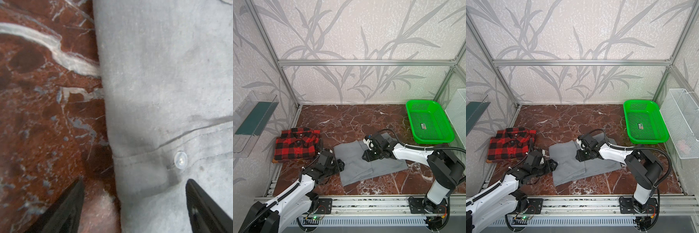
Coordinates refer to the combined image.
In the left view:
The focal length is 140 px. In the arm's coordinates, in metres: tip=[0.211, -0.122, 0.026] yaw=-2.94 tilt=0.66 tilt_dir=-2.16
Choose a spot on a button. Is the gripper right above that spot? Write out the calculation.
Button: pixel (180, 159)
Where the gripper would land: (131, 187)
Gap right in the image ≈ 0.036 m
Gap up in the image ≈ 0.015 m
Image right, in the arm's axes = (cos(yaw), sin(yaw)) = (cos(-2.94), sin(-2.94)) = (-0.980, -0.200)
Image up, in the arm's axes = (-sin(yaw), cos(yaw)) = (0.200, -0.980)
Move = gap right × image right + gap up × image up = 0.036 × (-0.980, -0.200) + 0.015 × (0.200, -0.980) = (-0.032, -0.022) m
New position = tip + move = (0.211, -0.122) + (-0.032, -0.022) = (0.179, -0.144) m
Distance to move = √((-0.032)² + (-0.022)²) = 0.039 m
Lined up (within 0.02 m)? 0.039 ≥ 0.02, so no
